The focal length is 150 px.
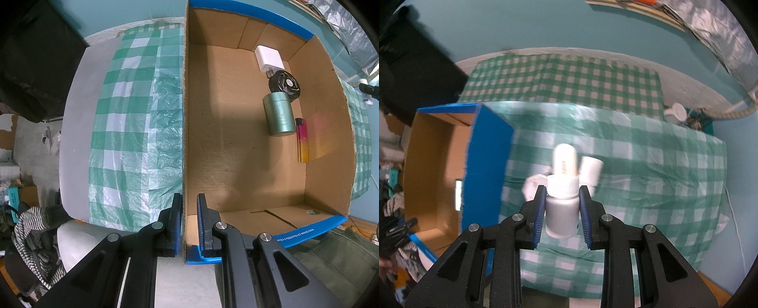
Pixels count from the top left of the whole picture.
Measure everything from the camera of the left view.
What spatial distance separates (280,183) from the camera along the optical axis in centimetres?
20.2

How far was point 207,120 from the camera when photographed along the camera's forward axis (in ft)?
0.673

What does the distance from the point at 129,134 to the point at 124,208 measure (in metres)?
0.116

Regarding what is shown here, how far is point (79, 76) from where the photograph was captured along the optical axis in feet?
0.686

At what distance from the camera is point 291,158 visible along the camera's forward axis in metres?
0.203

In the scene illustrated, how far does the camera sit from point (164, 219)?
8.7cm

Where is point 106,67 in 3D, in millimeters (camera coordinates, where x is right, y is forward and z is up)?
(-162, 210, 182)

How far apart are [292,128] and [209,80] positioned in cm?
14.7

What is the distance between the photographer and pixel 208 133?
0.671 ft

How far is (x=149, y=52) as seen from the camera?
0.210 meters

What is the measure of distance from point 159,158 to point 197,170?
0.057m

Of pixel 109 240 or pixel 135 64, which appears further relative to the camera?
pixel 135 64

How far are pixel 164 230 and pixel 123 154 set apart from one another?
0.162m

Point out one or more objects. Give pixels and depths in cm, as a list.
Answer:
- pink-yellow lighter [301,142]: 19.6 cm

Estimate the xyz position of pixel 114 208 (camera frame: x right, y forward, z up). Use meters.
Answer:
(-0.119, 0.202, -0.079)

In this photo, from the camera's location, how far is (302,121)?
19.6 centimetres

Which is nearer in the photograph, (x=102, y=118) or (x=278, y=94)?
(x=278, y=94)
